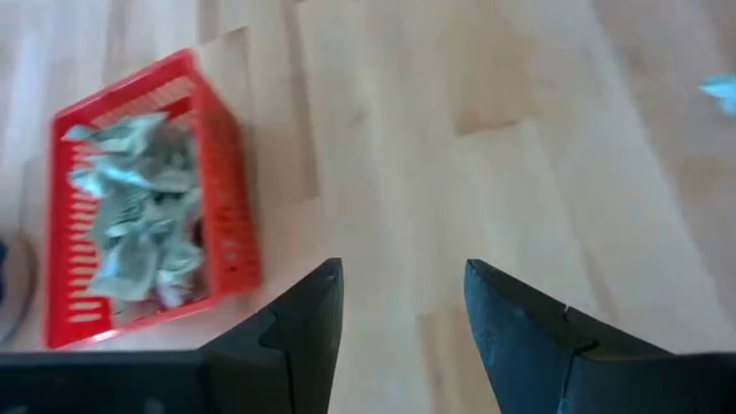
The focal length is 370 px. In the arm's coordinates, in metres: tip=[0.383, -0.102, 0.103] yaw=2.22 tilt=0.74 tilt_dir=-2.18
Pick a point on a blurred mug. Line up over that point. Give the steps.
Blurred mug: at (9, 286)
Spot straight below the gripper: (439, 306)
Error right in the picture ≈ -0.308 m
Error up in the picture ≈ 0.019 m
Picture right, in the arm's axes = (cos(yaw), sin(yaw)) = (cos(2.22), sin(2.22)) = (-0.605, 0.797)
Picture up, in the arm's axes = (-sin(yaw), cos(yaw)) = (-0.797, -0.605)
Move = error right * picture right + error up * picture up = -0.308 * (-0.605, 0.797) + 0.019 * (-0.797, -0.605) = (0.171, -0.257) m
Target = tip + move = (0.383, -0.102) + (0.171, -0.257) = (0.554, -0.359) m
Distance to move = sqrt(0.171^2 + (-0.257)^2) = 0.309 m
Lined up before the move (within 0.02 m)? 0.309 >= 0.02, so no
